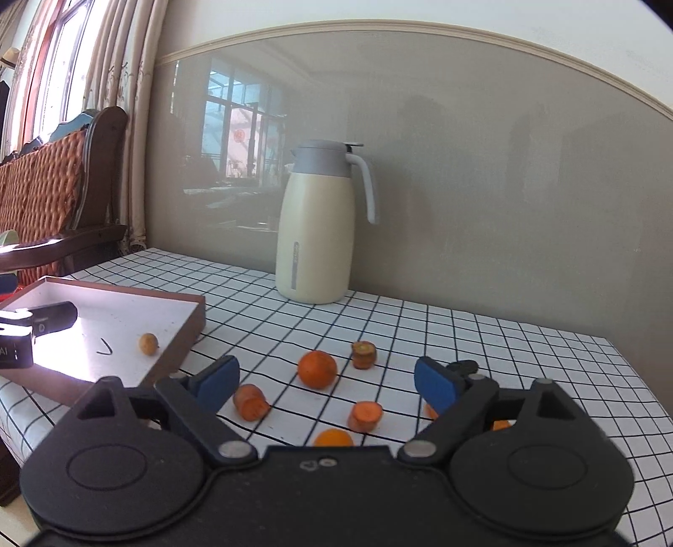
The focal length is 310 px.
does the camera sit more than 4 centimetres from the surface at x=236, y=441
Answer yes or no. Yes.
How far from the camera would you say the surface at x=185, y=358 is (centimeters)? 34 centimetres.
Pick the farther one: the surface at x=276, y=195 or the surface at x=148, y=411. The surface at x=276, y=195.
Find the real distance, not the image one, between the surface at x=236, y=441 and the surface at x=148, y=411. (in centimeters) 4 centimetres.
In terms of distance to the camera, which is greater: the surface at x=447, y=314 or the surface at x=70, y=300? The surface at x=447, y=314.
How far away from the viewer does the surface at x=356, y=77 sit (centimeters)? 52 centimetres.
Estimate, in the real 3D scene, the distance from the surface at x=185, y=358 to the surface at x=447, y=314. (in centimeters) 43 centimetres.
